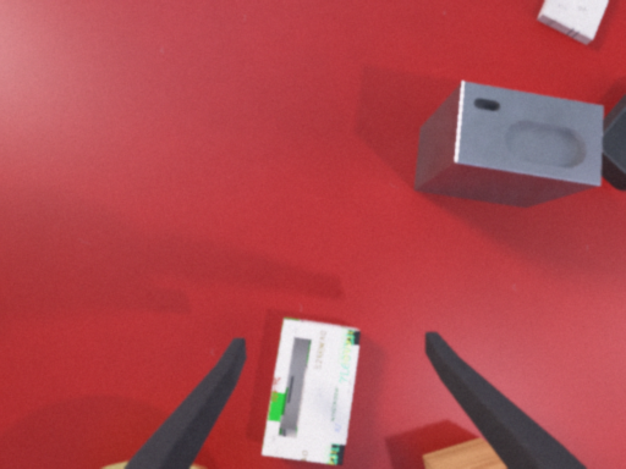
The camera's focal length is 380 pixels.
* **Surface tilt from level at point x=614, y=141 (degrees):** 0°
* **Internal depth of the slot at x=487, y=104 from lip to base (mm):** 7 mm
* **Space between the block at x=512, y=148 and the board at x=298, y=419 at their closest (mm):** 88 mm
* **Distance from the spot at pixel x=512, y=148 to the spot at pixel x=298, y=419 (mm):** 172 mm
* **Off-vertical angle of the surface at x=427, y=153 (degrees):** 0°
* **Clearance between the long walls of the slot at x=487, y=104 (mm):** 5 mm
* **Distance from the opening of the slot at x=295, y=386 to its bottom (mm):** 11 mm
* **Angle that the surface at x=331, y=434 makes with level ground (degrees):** 0°
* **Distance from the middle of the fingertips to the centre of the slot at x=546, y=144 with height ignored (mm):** 134 mm
